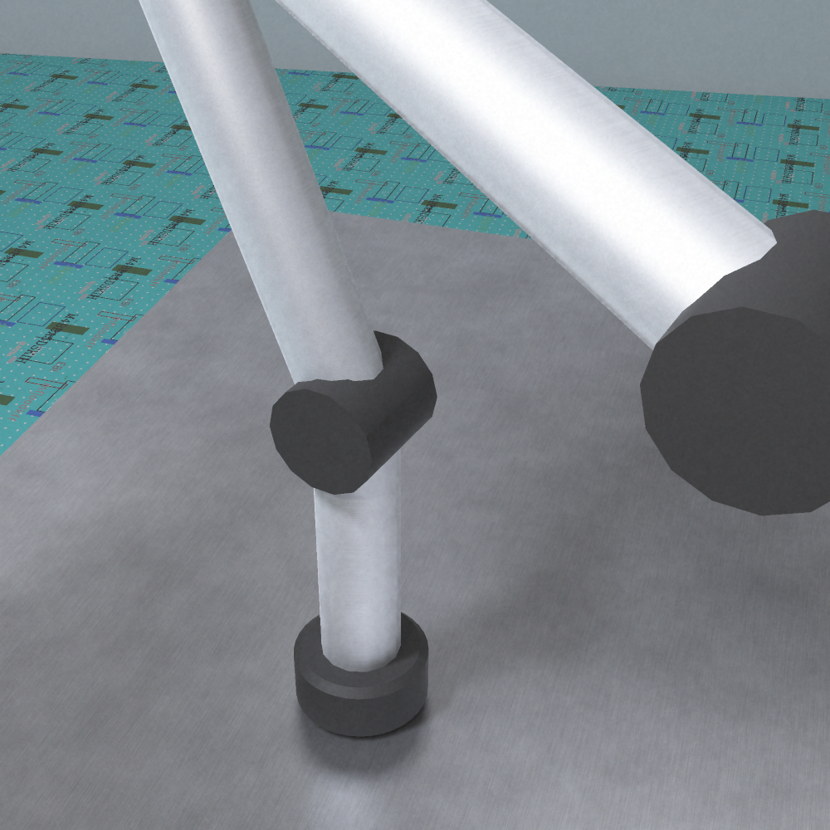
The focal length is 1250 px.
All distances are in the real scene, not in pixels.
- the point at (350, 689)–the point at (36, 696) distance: 6.9 inches
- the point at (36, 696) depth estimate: 26.2 inches
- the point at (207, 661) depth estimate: 27.1 inches
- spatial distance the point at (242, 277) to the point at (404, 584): 16.4 inches
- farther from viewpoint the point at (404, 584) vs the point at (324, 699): The point at (404, 584)
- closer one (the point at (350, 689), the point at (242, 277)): The point at (350, 689)
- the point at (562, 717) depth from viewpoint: 25.8 inches
